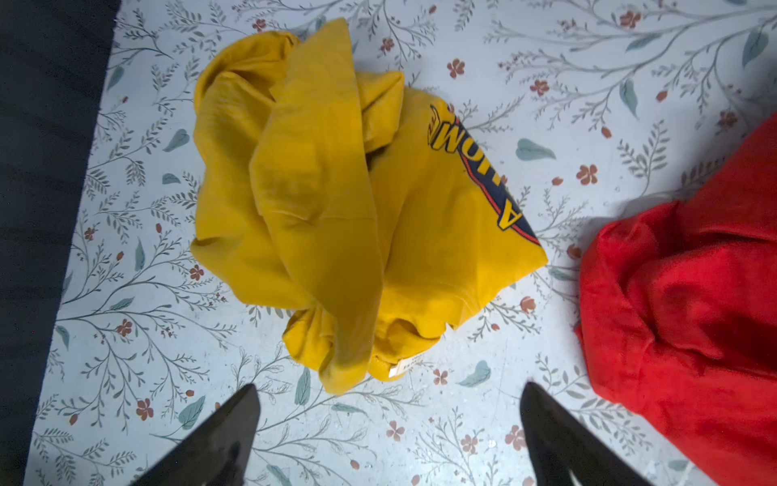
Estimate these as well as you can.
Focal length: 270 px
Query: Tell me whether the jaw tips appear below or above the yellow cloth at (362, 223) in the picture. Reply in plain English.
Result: In the picture, the jaw tips are below the yellow cloth at (362, 223).
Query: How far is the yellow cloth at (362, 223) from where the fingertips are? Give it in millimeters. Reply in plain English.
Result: Straight-line range from the fingertips to the yellow cloth at (362, 223): 77 mm.
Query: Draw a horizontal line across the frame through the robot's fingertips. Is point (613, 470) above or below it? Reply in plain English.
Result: Point (613, 470) appears below the robot's fingertips in the frame.
